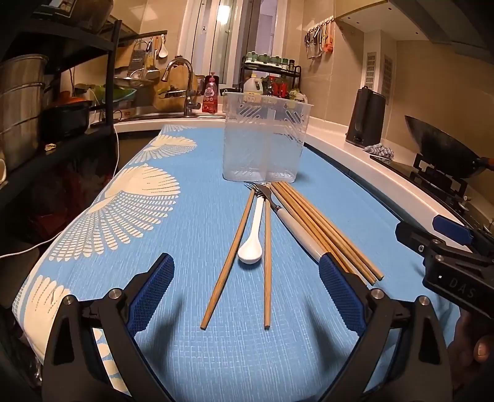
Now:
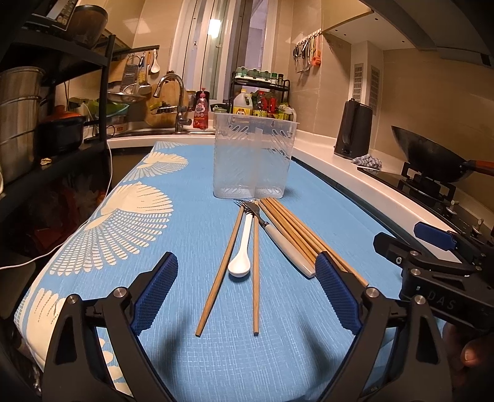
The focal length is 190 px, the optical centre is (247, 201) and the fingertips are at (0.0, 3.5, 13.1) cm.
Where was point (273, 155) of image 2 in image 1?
[284, 139]
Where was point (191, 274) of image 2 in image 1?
[197, 259]
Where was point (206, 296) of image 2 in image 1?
[214, 284]
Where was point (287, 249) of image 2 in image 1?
[300, 235]
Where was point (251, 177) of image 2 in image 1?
[262, 160]
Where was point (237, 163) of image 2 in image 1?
[248, 146]
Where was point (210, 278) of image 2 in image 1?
[218, 264]
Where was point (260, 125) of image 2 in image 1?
[272, 106]
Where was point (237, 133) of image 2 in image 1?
[248, 116]
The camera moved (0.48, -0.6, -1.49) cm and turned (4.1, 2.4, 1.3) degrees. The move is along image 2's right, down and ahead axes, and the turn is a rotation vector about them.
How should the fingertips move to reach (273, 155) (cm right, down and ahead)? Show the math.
In image 1: (284, 139)
Lens distortion: small
Without the rotation = (284, 139) rotated by (-4.1, -2.4, -1.3) degrees = (274, 153)
Shift in y = 153 - 155 = -2 px, too small to triangulate
Depth ~ 34.5 cm
Right of the camera ~ 4.8 cm
Down from the camera ~ -8.5 cm
From the fingertips = (right, down, depth) - fingertips = (4.8, -8.5, 34.5) - (0.0, 3.5, 13.1) = (4.8, -12.0, 21.4) cm
Between the fingers? no
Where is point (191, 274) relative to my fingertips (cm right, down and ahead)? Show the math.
In image 1: (197, 259)
Lens distortion: small
Without the rotation = (197, 259) rotated by (-4.1, -2.4, -1.3) degrees = (189, 276)
Shift in x = 189 - 191 = -2 px, too small to triangulate
Depth ~ 18.0 cm
Right of the camera ~ -5.8 cm
Down from the camera ~ 7.6 cm
From the fingertips = (right, down, depth) - fingertips = (-5.8, 7.6, 18.0) - (0.0, 3.5, 13.1) = (-5.8, 4.1, 4.9) cm
Between the fingers? no
